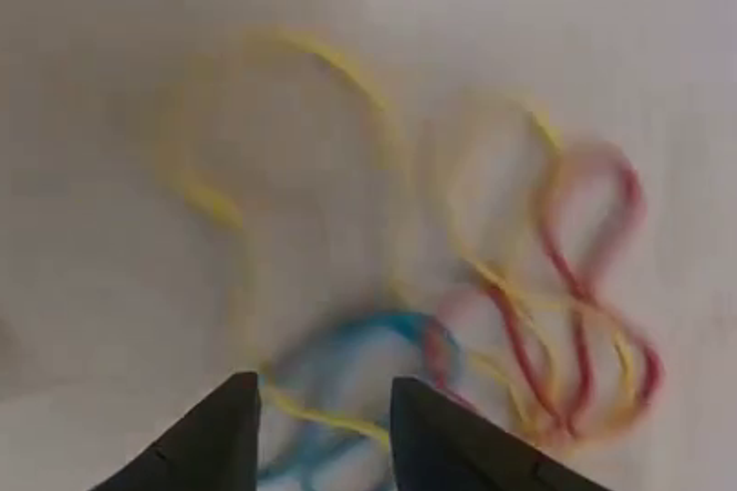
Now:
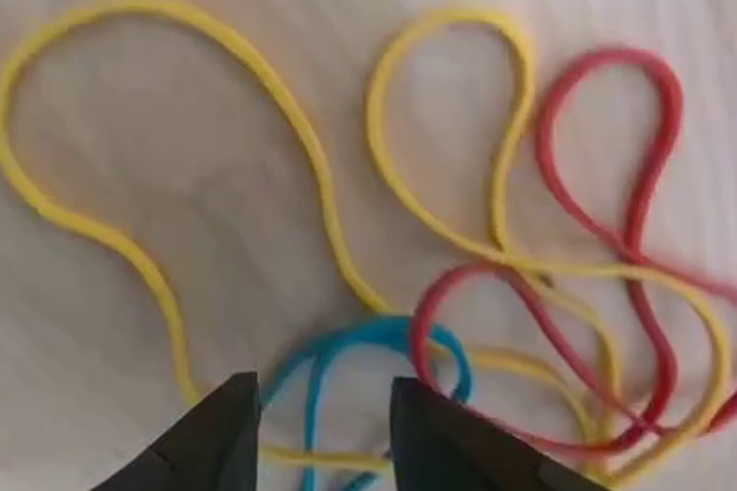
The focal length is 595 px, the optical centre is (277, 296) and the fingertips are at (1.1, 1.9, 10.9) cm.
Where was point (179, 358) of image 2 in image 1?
[244, 318]
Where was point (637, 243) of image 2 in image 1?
[589, 289]
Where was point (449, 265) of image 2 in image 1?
[462, 281]
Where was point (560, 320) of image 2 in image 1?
[524, 336]
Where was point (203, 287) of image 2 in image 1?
[281, 262]
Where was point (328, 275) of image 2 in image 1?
[376, 271]
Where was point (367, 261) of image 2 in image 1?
[407, 266]
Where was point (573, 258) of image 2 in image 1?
[544, 291]
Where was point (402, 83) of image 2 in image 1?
[471, 139]
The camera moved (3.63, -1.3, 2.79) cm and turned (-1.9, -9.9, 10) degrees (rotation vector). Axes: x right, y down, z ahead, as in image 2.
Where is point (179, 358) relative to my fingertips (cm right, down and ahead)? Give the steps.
In image 1: (244, 318)
Lens distortion: small
With the camera's turn undone = (244, 318) rotated by (1.9, 9.9, -10) degrees = (349, 295)
Parallax in x = 349 − 179 = 170 px
Pixels from centre = 349 − 277 = 72 px
Depth = (focal length × move right − pixels from centre × move ahead) ÷ parallax = (595 × 3.63 − 72 × 2.79) ÷ 170 = (2159.85 − 200.88) ÷ 170 = 1958.97 ÷ 170 = 11.5 cm
Right of the camera = (x − centre x) × depth ÷ focal length = (179 − 277) × 11.5 ÷ 595 = -1.9 cm
Down from the camera = (y − centre y) × depth ÷ focal length = (358 − 296) × 11.5 ÷ 595 = 1.2 cm
Offset = (right, down, depth) − fingertips = (-1.9, 1.2, 11.5) − (1.1, 1.9, 10.9) = (-3.0, -0.7, 0.6) cm
Between the fingers? maybe
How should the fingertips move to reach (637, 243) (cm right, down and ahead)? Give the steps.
In image 1: (589, 289)
Lens distortion: small
With the camera's turn undone = (589, 289) rotated by (1.9, 9.9, -10) degrees = (726, 197)
Parallax in x = 726 − 637 = 89 px
Pixels from centre = 726 − 277 = 449 px
Depth = (focal length × move right − pixels from centre × move ahead) ÷ parallax = (595 × 3.63 − 449 × 2.79) ÷ 89 = (2159.85 − 1252.71) ÷ 89 = 907.14 ÷ 89 = 10.2 cm
Right of the camera = (x − centre x) × depth ÷ focal length = (637 − 277) × 10.2 ÷ 595 = 6.2 cm
Down from the camera = (y − centre y) × depth ÷ focal length = (243 − 296) × 10.2 ÷ 595 = -0.9 cm
Offset = (right, down, depth) − fingertips = (6.2, -0.9, 10.2) − (1.1, 1.9, 10.9) = (5.1, -2.8, -0.7) cm
Between the fingers? no
